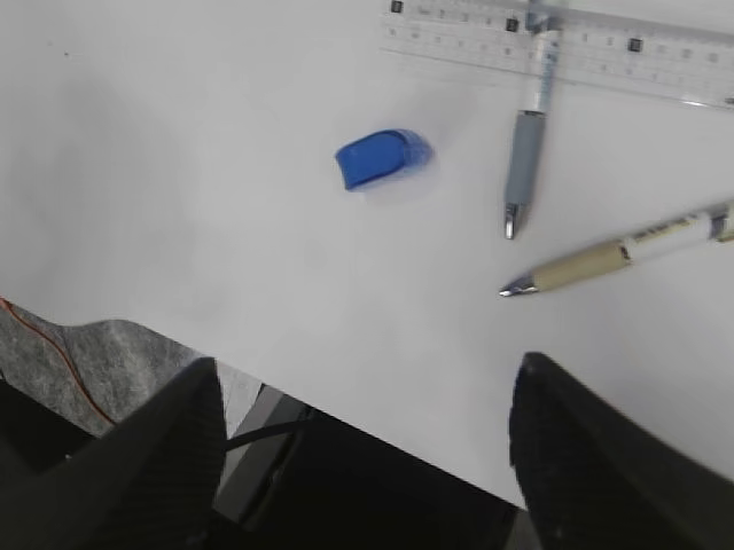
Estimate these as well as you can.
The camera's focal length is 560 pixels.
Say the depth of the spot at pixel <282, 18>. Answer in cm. 28.5
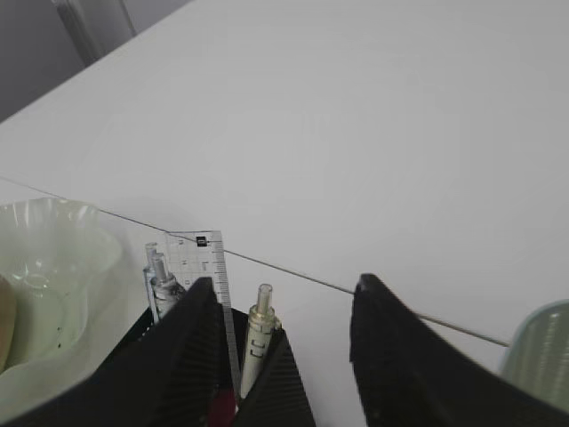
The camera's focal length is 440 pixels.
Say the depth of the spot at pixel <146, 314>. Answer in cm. 21.6
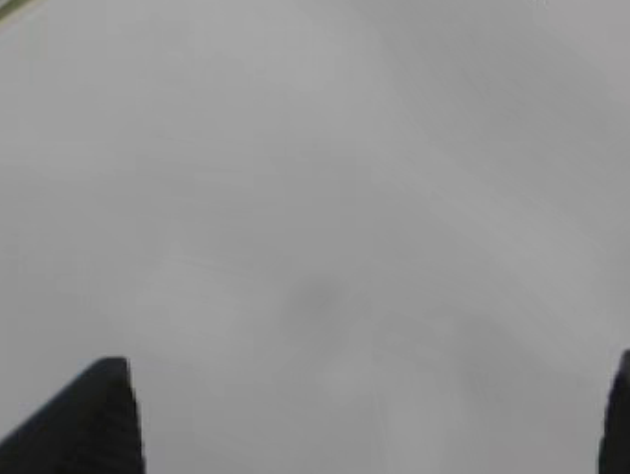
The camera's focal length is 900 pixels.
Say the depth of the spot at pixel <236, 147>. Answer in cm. 25.7
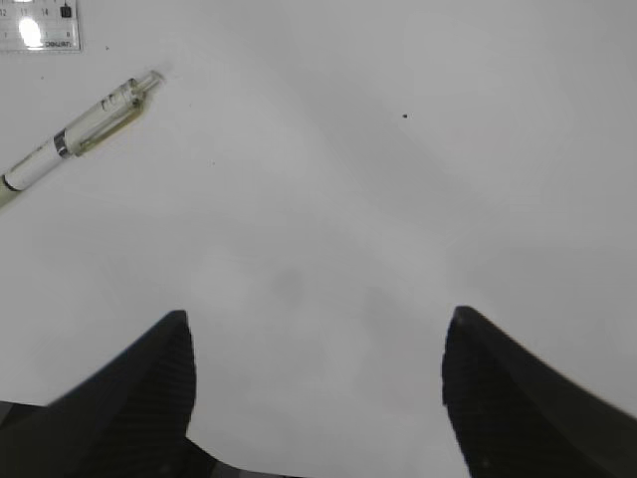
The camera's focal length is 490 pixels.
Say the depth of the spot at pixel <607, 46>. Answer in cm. 23.4
